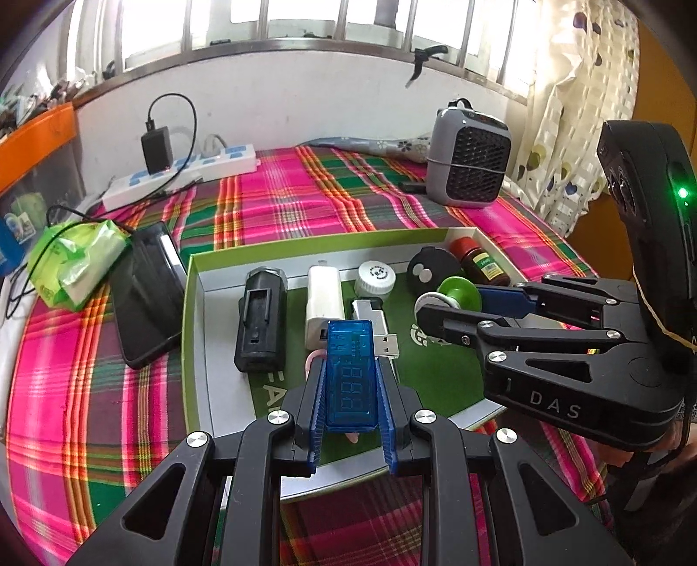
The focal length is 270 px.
Operator: A caption banner slides in from one edge of the photo. From which edge, bottom or top, must it come to cover the dark phone at (146, 280) before the white power strip at (238, 160)?
A) top
B) bottom
Robot: B) bottom
Operator: Does the dark phone at (146, 280) fall short of being as far from the camera as the white power strip at (238, 160)?
A) no
B) yes
Robot: B) yes
Operator: Would sliding the white cap at (376, 276) leftward in the image start closing the horizontal gap to the dark phone at (146, 280)?
A) no
B) yes
Robot: B) yes
Operator: Sweeping across the picture rightward, which of the white cap at (376, 276) or the dark phone at (146, 280) gets touched last?
A) the white cap
B) the dark phone
Robot: A) the white cap
Operator: With y measured upward from the image's bottom edge, is the y of the dark phone at (146, 280) greater than the y of the white power strip at (238, 160)?
A) no
B) yes
Robot: A) no
